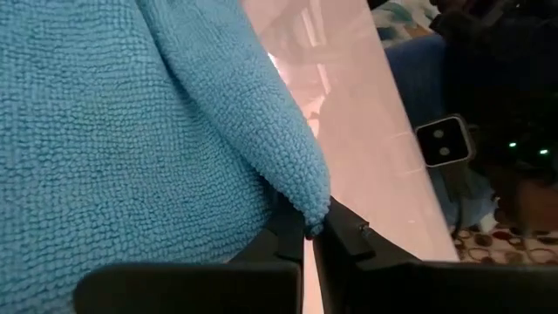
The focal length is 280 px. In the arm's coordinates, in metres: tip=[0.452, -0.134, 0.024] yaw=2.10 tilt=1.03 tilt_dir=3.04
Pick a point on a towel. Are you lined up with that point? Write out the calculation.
Towel: pixel (307, 202)
Spot straight below the gripper: (265, 218)
Offset right in the picture ≈ -0.015 m (as if seen from straight overhead; perspective puts the point's pixel right of the landing spot)
Offset up in the picture ≈ -0.003 m
Picture right, in the arm's axes = (cos(yaw), sin(yaw)) = (cos(2.10), sin(2.10)) = (-0.505, 0.863)
Picture up, in the arm's axes = (-sin(yaw), cos(yaw)) = (-0.863, -0.505)
Move = offset right × picture right + offset up × picture up = -0.015 × (-0.505, 0.863) + (-0.003) × (-0.863, -0.505) = (0.010, -0.011) m
New position = tip + move = (0.452, -0.134) + (0.010, -0.011) = (0.462, -0.145) m
Distance to move = √(0.010² + (-0.011)²) = 0.015 m
Lined up (within 0.02 m)? 0.015 < 0.02, so yes
